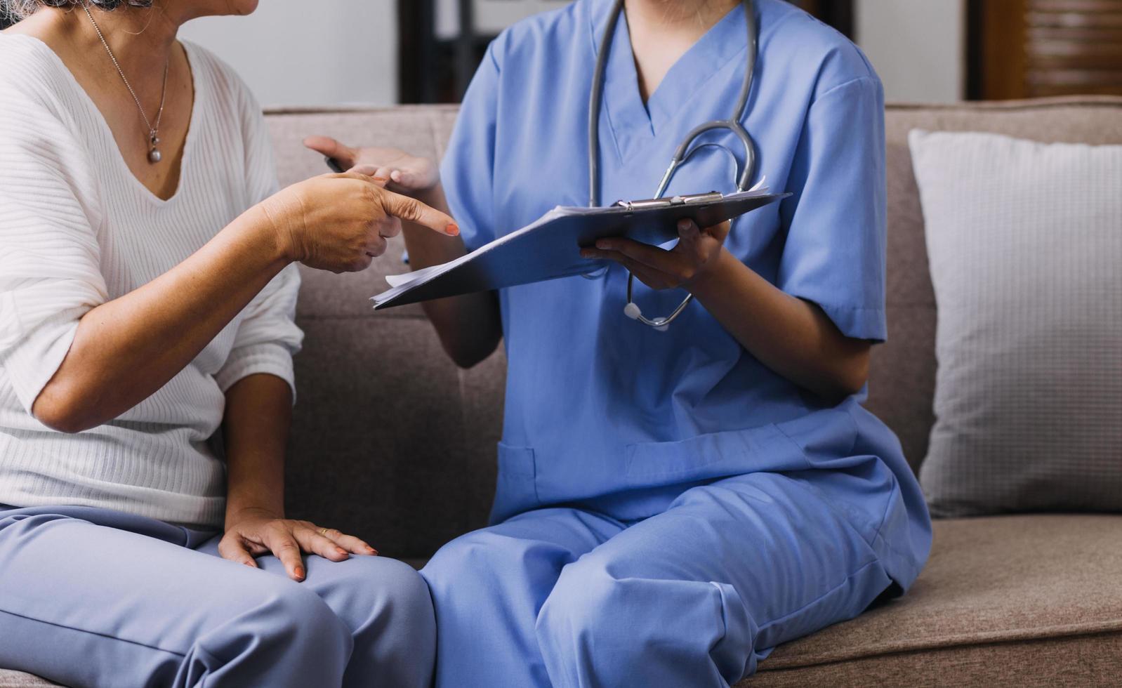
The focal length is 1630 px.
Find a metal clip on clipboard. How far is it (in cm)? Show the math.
Location: (671, 201)
Opposite edges: (616, 204), (724, 195)
Size in pixels = sqrt((724 - 616)**2 + (204 - 195)**2) = 108 px
Actual size ~ 7.9 cm
Depth = focal length * actual size / size in pixels = 1630 * 7.9 / 108 = 119.2 cm
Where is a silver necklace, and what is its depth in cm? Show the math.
Location: (161, 97)
Opposite edges: (83, 5), (163, 156)
Size in pixels = sqrt((163 - 83)**2 + (156 - 5)**2) = 171 px
Actual size ~ 14.6 cm
Depth = focal length * actual size / size in pixels = 1630 * 14.6 / 171 = 139.2 cm
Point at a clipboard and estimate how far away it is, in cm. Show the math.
Location: (566, 243)
Opposite edges: (371, 300), (786, 195)
Size in pixels = sqrt((786 - 371)**2 + (300 - 195)**2) = 428 px
Actual size ~ 32.1 cm
Depth = focal length * actual size / size in pixels = 1630 * 32.1 / 428 = 122.2 cm
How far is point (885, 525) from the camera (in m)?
1.38
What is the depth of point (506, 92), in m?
1.51
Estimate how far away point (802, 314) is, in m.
1.37
